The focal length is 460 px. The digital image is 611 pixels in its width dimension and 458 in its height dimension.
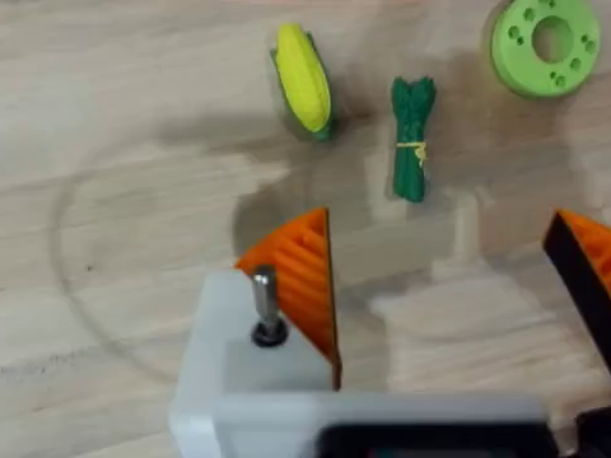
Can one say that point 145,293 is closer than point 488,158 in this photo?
Yes

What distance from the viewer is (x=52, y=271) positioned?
1.231 feet

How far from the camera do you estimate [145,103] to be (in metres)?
0.386

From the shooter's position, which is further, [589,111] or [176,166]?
[589,111]

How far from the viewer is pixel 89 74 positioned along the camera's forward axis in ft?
1.257

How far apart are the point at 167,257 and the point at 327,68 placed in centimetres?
20.9

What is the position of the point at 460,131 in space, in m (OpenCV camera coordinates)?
(0.138, -0.087, 0.409)

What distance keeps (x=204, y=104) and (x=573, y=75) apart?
12.59 inches

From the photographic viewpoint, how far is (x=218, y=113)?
1.282ft

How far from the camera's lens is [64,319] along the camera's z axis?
374mm

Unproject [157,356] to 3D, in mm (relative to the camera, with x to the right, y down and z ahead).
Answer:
(-119, 103, 380)

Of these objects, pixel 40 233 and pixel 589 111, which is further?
pixel 589 111

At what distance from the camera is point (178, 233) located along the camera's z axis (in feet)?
1.261

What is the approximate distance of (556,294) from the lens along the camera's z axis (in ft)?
1.354

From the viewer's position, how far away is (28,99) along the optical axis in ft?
1.242

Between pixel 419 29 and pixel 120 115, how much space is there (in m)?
0.266

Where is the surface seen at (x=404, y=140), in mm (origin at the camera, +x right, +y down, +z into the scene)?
(82, -74, 382)

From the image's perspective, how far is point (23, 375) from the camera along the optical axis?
0.371 m

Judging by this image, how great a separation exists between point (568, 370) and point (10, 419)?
472 mm

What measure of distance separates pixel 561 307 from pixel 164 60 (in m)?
0.409

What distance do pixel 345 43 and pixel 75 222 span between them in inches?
10.56
